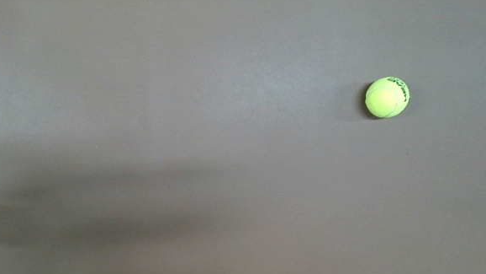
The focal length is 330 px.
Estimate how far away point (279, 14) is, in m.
0.558
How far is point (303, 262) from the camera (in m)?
0.651
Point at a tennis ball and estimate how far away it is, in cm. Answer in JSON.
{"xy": [388, 94], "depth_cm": 54.0}
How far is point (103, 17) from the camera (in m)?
0.565
